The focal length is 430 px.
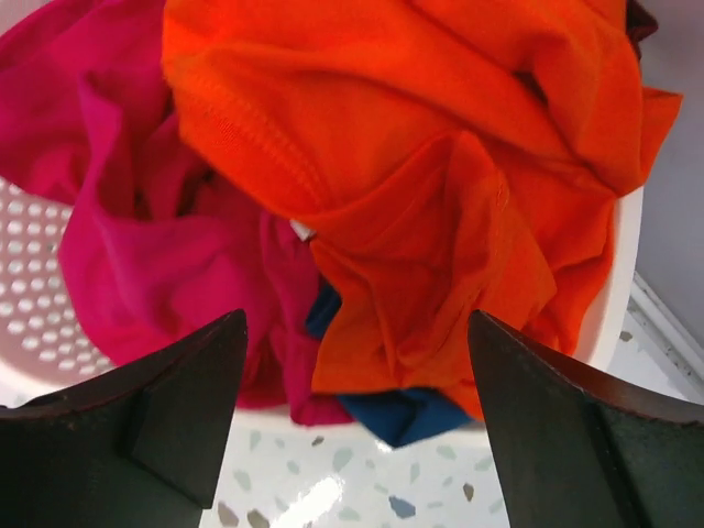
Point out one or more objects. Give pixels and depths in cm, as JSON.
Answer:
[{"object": "crumpled orange t-shirt", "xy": [439, 165], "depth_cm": 16.4}]

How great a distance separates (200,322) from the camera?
0.189 metres

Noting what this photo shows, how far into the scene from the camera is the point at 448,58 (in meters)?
0.147

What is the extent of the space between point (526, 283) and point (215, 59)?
15.4cm

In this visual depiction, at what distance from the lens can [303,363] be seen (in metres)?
0.196

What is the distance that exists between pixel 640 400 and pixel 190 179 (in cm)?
17.8

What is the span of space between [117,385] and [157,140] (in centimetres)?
13.2

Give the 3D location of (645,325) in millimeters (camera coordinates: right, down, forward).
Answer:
(215, 41, 324)

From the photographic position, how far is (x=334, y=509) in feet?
1.011

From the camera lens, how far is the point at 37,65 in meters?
0.214

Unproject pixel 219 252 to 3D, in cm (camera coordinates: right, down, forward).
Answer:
(-5.8, -0.8, 17.7)

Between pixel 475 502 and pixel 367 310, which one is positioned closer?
pixel 367 310

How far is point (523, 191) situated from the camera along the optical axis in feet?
0.694

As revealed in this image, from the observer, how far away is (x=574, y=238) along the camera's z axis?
22.1 centimetres

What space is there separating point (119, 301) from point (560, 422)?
181 mm

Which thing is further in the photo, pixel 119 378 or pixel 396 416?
pixel 396 416

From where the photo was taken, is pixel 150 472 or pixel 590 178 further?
pixel 590 178

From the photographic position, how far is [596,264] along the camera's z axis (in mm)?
222
